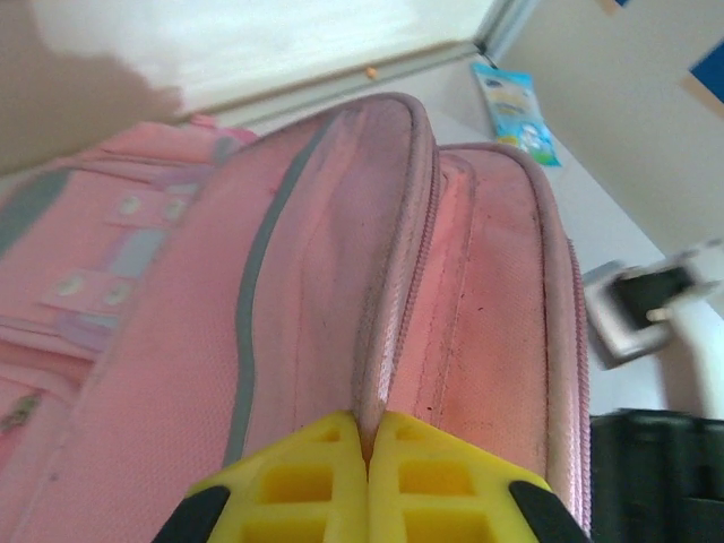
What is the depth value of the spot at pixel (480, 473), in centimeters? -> about 6.6 centimeters
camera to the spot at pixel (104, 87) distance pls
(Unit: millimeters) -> about 363 millimeters
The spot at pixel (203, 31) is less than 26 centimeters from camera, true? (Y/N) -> N
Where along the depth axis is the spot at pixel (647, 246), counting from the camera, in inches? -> about 21.6 inches
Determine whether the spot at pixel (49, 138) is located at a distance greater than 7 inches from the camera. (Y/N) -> Y
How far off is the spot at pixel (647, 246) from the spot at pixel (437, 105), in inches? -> about 12.4 inches
